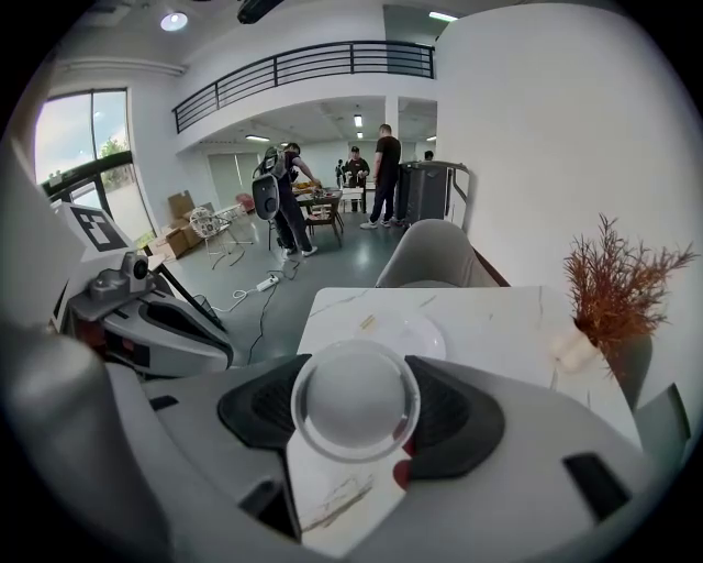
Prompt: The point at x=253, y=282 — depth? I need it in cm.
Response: Approximately 167.0cm.

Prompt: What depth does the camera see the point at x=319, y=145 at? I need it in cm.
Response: Approximately 414.6cm.

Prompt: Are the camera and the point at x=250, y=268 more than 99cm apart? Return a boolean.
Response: True

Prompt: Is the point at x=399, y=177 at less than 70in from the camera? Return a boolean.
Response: False

